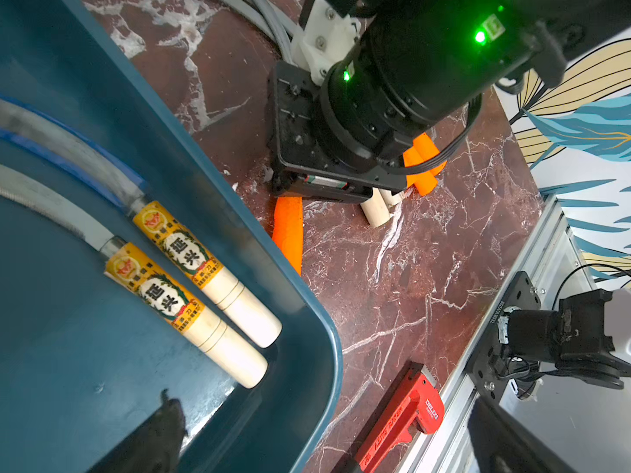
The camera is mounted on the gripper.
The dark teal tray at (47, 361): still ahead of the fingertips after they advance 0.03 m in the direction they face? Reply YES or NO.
YES
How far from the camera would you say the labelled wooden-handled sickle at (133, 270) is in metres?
0.183
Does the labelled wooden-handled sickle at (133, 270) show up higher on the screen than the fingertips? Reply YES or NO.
YES
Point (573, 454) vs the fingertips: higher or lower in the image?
lower
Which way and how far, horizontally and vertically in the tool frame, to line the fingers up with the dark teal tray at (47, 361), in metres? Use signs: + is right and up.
[-0.167, -0.048]
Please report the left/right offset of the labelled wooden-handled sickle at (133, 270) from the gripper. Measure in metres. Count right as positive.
-0.122
